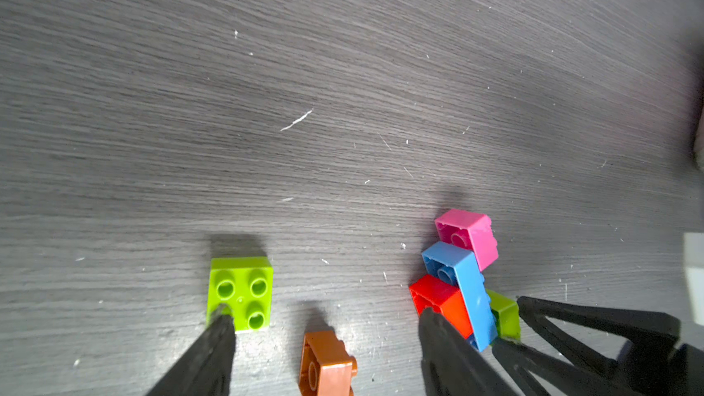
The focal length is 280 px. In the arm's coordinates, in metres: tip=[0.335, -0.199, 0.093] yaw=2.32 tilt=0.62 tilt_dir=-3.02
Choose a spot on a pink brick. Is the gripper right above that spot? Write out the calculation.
Pink brick: at (463, 227)
Where the gripper would land: (272, 269)
Offset right in the picture: about 0.123 m
Offset up in the picture: about 0.019 m
Picture right, in the arm's axes = (cos(yaw), sin(yaw)) = (cos(2.32), sin(2.32)) = (-0.681, 0.732)
Picture up, in the arm's axes = (-sin(yaw), cos(yaw)) = (-0.732, -0.681)
Move = offset right * picture right + offset up * picture up = 0.123 * (-0.681, 0.732) + 0.019 * (-0.732, -0.681) = (-0.098, 0.077) m
Goal = tip + move = (0.335, -0.199) + (-0.098, 0.077) = (0.237, -0.122) m
Length of the move = sqrt((-0.098)^2 + 0.077^2) = 0.125 m
Lined up (within 0.02 m)? 0.125 >= 0.02, so no
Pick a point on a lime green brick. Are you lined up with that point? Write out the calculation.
Lime green brick: at (241, 277)
Where the gripper would land: (272, 269)
Offset right in the picture: about -0.021 m
Offset up in the picture: about 0.004 m
Picture right, in the arm's axes = (cos(yaw), sin(yaw)) = (cos(2.32), sin(2.32)) = (-0.681, 0.732)
Picture up, in the arm's axes = (-sin(yaw), cos(yaw)) = (-0.732, -0.681)
Move = offset right * picture right + offset up * picture up = -0.021 * (-0.681, 0.732) + 0.004 * (-0.732, -0.681) = (0.011, -0.018) m
Goal = tip + move = (0.335, -0.199) + (0.011, -0.018) = (0.346, -0.217) m
Length of the move = sqrt(0.011^2 + (-0.018)^2) = 0.021 m
Lined up (within 0.02 m)? 0.021 >= 0.02, so no
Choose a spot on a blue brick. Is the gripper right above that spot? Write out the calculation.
Blue brick: at (450, 263)
Where the gripper would land: (272, 269)
Offset right in the picture: about 0.110 m
Offset up in the picture: about -0.001 m
Picture right, in the arm's axes = (cos(yaw), sin(yaw)) = (cos(2.32), sin(2.32)) = (-0.681, 0.732)
Picture up, in the arm's axes = (-sin(yaw), cos(yaw)) = (-0.732, -0.681)
Move = offset right * picture right + offset up * picture up = 0.110 * (-0.681, 0.732) + (-0.001) * (-0.732, -0.681) = (-0.074, 0.081) m
Goal = tip + move = (0.335, -0.199) + (-0.074, 0.081) = (0.261, -0.118) m
Length of the move = sqrt((-0.074)^2 + 0.081^2) = 0.110 m
Lined up (within 0.02 m)? 0.110 >= 0.02, so no
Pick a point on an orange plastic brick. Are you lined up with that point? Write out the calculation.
Orange plastic brick: at (329, 368)
Where the gripper would land: (272, 269)
Offset right in the picture: about 0.023 m
Offset up in the picture: about -0.042 m
Picture right, in the arm's axes = (cos(yaw), sin(yaw)) = (cos(2.32), sin(2.32)) = (-0.681, 0.732)
Picture up, in the arm's axes = (-sin(yaw), cos(yaw)) = (-0.732, -0.681)
Move = offset right * picture right + offset up * picture up = 0.023 * (-0.681, 0.732) + (-0.042) * (-0.732, -0.681) = (0.015, 0.045) m
Goal = tip + move = (0.335, -0.199) + (0.015, 0.045) = (0.350, -0.154) m
Length of the move = sqrt(0.015^2 + 0.045^2) = 0.047 m
Lined up (within 0.02 m)? 0.047 >= 0.02, so no
